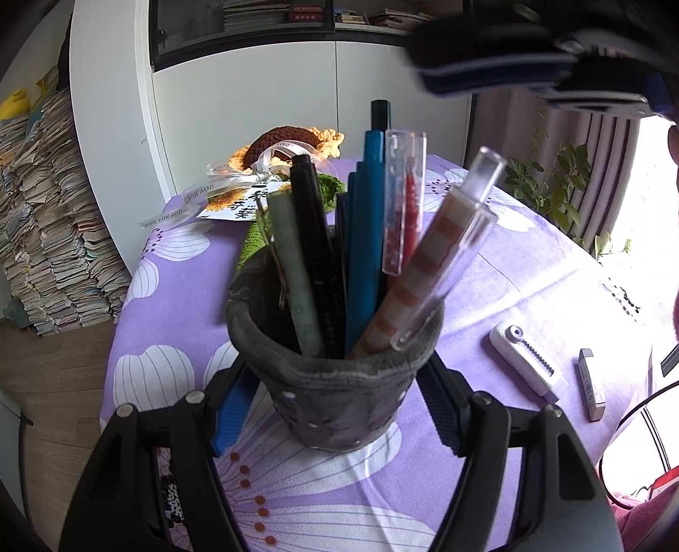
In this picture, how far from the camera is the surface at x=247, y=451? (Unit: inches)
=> The camera is 4.8 in from the surface at x=247, y=451.
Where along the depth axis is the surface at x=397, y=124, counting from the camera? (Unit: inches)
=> The surface at x=397, y=124 sits about 29.6 in away.
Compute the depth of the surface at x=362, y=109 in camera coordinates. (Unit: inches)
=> Roughly 27.2 in.
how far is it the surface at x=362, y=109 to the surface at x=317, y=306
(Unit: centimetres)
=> Roughly 79.5 cm.
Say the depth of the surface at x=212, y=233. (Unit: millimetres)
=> I'd say 300 mm.
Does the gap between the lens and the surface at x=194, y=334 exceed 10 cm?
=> yes
